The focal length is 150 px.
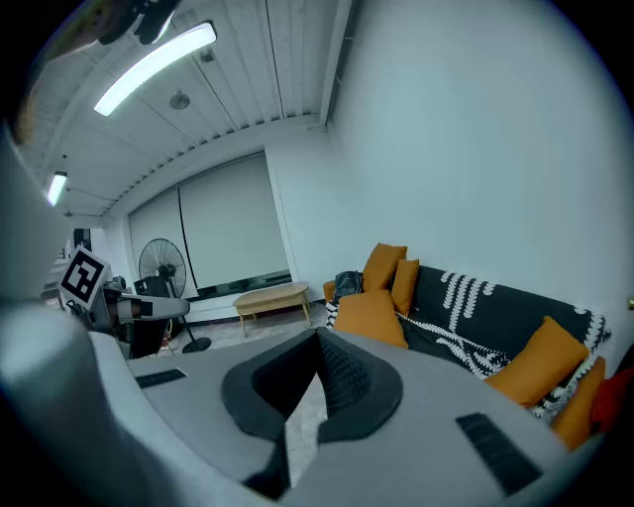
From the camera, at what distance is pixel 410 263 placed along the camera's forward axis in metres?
0.86

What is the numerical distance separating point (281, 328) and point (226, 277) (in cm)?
126.7

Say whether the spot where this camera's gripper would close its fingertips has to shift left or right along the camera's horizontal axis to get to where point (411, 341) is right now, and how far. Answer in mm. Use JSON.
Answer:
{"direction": "right", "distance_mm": 481}

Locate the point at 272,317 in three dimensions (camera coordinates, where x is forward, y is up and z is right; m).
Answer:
(2.055, -0.924, -0.646)

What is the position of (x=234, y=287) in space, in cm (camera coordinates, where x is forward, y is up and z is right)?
(225.0, -54.5, -136.0)

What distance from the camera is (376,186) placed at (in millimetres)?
1263

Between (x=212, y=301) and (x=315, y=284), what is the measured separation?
1.78m

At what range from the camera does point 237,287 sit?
2252mm

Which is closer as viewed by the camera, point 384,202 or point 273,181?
point 384,202

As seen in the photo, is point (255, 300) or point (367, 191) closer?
point (367, 191)

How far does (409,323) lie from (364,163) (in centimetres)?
147.9

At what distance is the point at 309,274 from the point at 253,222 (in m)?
1.16

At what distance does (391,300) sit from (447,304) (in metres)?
0.35

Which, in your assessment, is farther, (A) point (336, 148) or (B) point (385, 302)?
(A) point (336, 148)

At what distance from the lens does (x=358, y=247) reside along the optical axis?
2032 mm

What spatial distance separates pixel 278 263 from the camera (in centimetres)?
219.5

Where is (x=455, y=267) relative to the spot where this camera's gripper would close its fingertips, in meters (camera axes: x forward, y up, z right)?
(0.515, -0.017, 0.738)

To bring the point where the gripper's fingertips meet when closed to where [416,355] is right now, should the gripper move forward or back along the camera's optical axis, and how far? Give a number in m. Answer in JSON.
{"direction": "back", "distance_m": 0.049}

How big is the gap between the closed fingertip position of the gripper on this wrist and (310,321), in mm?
1753

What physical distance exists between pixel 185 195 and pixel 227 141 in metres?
1.23

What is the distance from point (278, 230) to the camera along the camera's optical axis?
2141mm

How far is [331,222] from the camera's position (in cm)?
202.7

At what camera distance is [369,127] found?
1062mm

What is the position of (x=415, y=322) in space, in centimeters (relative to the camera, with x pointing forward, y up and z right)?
(73.1, -39.3, 57.2)

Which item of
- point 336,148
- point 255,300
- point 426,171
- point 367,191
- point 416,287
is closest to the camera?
point 426,171

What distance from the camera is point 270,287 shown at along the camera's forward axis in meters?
2.06

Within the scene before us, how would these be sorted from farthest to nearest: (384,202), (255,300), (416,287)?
1. (255,300)
2. (384,202)
3. (416,287)
